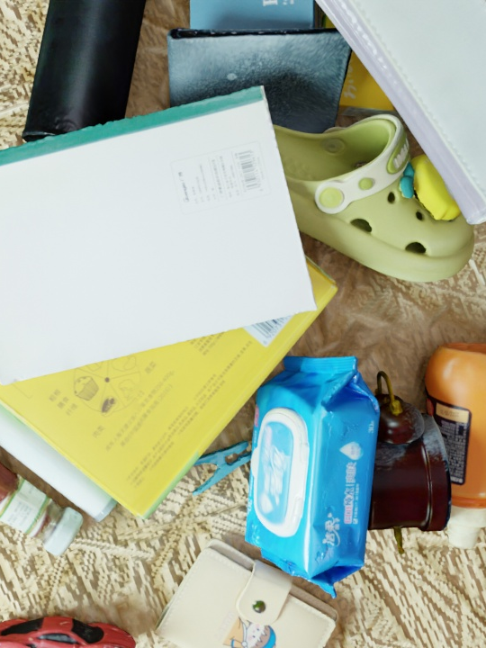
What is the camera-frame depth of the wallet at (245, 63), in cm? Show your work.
Opposite edges: (168, 80), (344, 80)
Physical size across the line of sight: about 12.1 cm
Size in pixels = 344 - 168 = 176 px
Focal length: about 830 px
Depth = focal length * physical size / size in pixels = 830 * 12.1 / 176 = 57.1 cm
